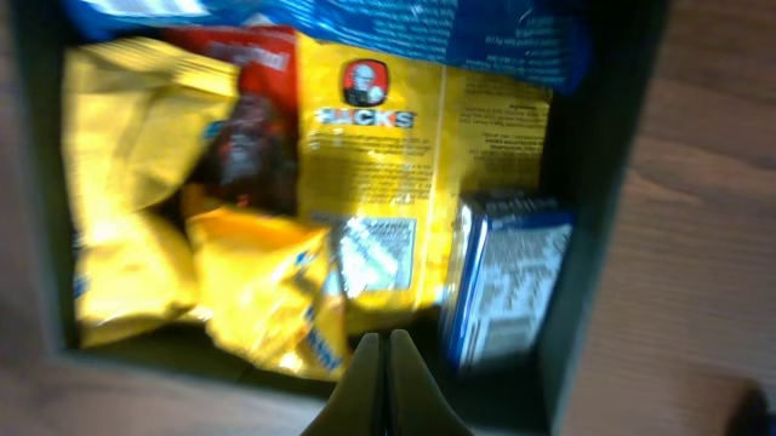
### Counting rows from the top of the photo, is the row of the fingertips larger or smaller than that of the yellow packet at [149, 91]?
larger

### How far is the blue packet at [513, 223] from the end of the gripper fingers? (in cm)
approximately 6.9 cm

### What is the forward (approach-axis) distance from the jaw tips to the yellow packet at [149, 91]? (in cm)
approximately 6.8 cm

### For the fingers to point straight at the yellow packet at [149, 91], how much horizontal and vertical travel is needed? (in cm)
left: 8.1 cm, up: 5.4 cm

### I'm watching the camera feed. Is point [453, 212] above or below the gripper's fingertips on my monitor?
above

